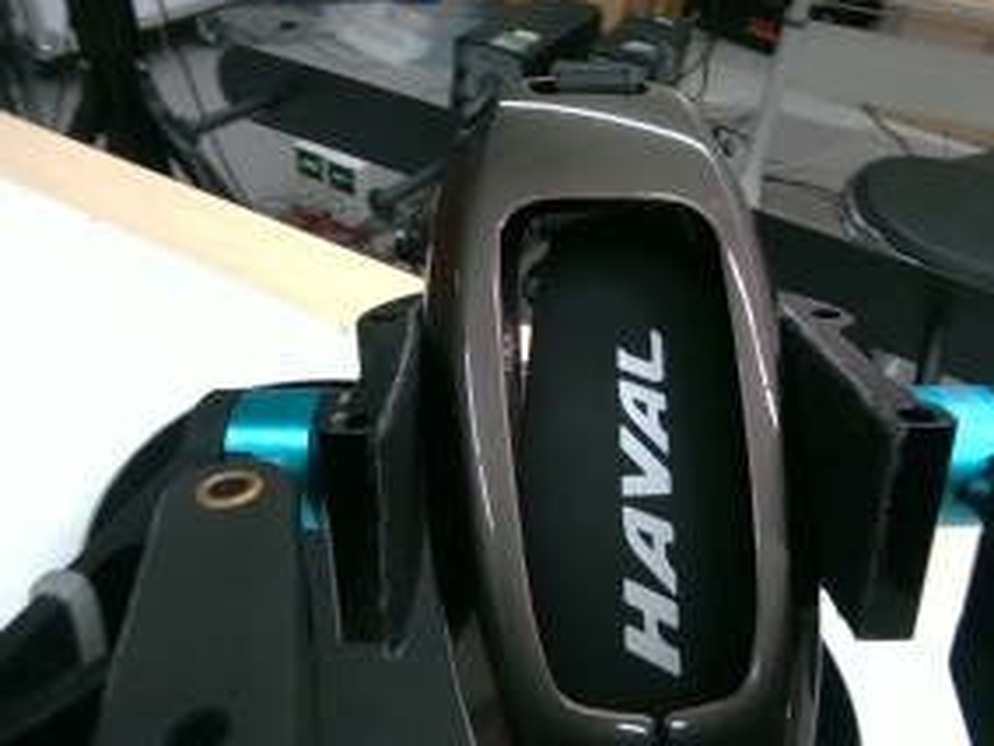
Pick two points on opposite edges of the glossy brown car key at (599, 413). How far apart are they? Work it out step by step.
True size ≈ 3.9 cm
Edge pixels: (432, 423), (778, 404)
Size in the image = √((778 − 432)² + (423 − 404)²) = 347 px
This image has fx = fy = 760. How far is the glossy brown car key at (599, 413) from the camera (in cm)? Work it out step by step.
Depth = focal length × true size ÷ size in the image = 760 × 3.9 ÷ 347 = 8.5 cm
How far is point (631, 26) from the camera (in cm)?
176.4
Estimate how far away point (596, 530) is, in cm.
8.2
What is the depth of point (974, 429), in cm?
7.6
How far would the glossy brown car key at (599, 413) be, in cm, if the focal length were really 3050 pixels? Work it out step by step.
Depth = focal length × true size ÷ size in the image = 3050 × 3.9 ÷ 347 = 34.3 cm
